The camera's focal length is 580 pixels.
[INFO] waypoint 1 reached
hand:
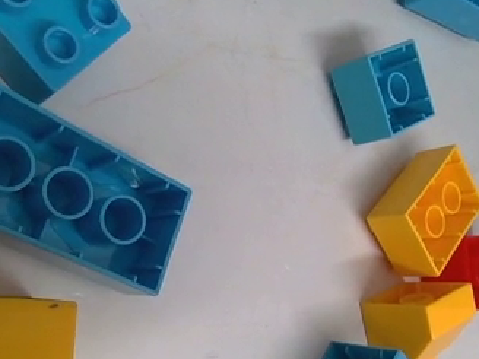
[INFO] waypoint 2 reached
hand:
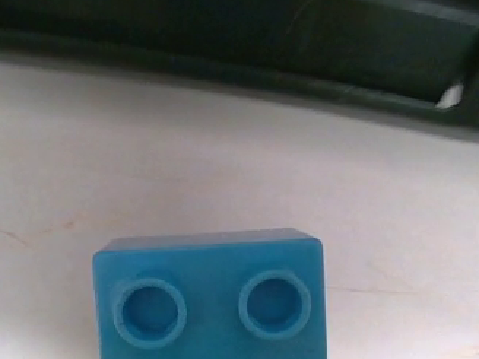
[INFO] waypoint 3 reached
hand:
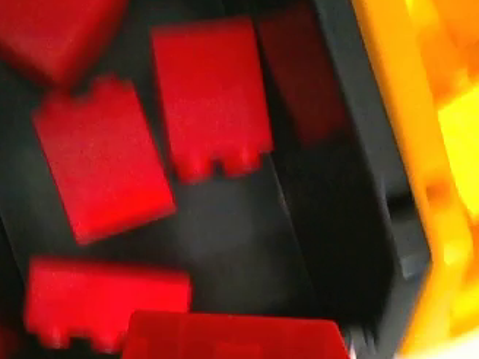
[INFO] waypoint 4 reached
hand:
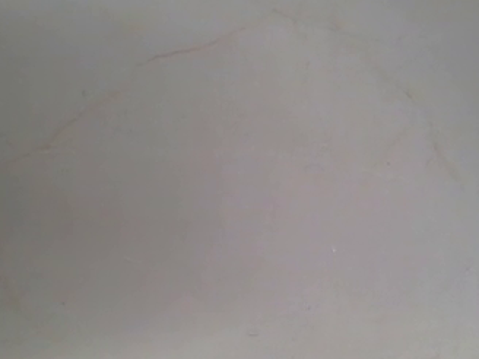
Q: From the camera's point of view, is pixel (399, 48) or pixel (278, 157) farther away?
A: pixel (399, 48)
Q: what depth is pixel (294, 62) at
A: 0.198 meters
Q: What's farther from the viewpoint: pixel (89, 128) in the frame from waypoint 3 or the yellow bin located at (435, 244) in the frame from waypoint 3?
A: pixel (89, 128) in the frame from waypoint 3
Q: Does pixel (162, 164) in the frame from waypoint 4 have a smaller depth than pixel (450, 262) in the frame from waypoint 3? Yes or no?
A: no
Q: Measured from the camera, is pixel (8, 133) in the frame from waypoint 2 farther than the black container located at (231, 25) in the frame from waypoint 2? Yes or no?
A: yes
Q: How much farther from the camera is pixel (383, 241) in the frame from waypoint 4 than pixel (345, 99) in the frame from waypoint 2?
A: 0.102 meters
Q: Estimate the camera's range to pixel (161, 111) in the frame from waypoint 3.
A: 0.188 meters
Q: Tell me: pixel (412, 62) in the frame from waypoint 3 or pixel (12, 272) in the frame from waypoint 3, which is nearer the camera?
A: pixel (412, 62) in the frame from waypoint 3
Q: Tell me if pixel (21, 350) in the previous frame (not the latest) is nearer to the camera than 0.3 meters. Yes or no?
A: yes
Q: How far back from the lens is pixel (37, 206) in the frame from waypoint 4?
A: 0.142 meters
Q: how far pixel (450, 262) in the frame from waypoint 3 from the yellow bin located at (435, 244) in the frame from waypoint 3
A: 0.006 meters
